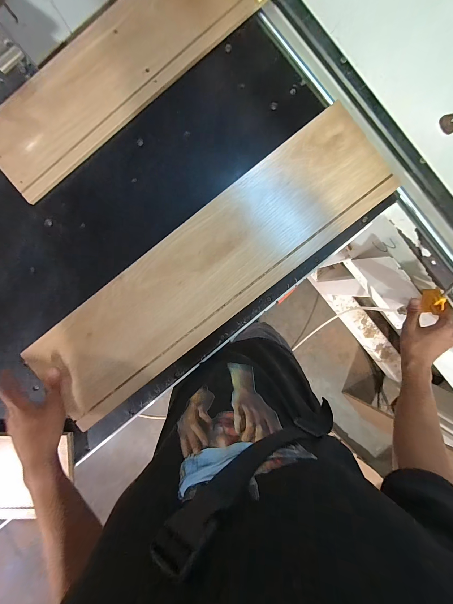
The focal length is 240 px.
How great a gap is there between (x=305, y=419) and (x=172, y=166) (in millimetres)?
521

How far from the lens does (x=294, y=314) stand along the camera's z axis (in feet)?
4.653

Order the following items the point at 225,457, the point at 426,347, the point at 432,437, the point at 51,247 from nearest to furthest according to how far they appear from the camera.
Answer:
the point at 225,457, the point at 432,437, the point at 426,347, the point at 51,247

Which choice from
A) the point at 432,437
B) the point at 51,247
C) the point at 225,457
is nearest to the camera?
the point at 225,457

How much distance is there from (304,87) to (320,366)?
4.202ft

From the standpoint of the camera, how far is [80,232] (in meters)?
0.502

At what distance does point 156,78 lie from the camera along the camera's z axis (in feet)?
1.535

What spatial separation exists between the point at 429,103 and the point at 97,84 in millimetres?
555

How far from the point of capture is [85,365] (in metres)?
0.418

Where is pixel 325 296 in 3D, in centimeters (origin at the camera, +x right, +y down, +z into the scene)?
(50.4, -3.0, 124.1)

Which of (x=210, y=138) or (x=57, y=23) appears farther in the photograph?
(x=57, y=23)

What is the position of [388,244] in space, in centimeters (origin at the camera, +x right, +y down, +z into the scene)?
(37.1, -13.2, 55.5)

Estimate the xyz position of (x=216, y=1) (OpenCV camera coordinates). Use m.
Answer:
(-0.019, -0.578, 0.467)

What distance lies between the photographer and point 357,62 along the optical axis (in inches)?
13.81

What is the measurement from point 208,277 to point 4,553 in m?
2.272

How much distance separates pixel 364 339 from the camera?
121.9 centimetres

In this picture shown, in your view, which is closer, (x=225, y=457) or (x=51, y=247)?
(x=225, y=457)

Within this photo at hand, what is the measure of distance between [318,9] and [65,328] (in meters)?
0.618

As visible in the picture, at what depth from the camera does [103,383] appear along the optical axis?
42.4 cm

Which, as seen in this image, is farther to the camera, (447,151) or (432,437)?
(432,437)

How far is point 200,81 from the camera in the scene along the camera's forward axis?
0.469 m

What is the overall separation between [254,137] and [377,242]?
1.230ft

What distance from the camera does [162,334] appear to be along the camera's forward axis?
42.0 cm
